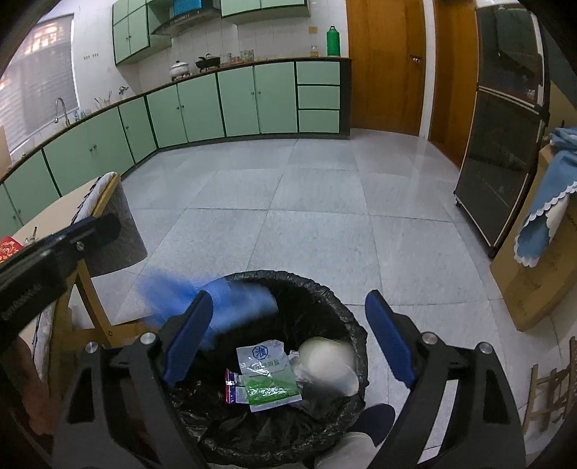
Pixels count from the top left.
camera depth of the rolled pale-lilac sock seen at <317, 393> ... No rolled pale-lilac sock visible.
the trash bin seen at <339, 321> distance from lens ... 12.5 inches.
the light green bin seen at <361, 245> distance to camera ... Not in this picture.
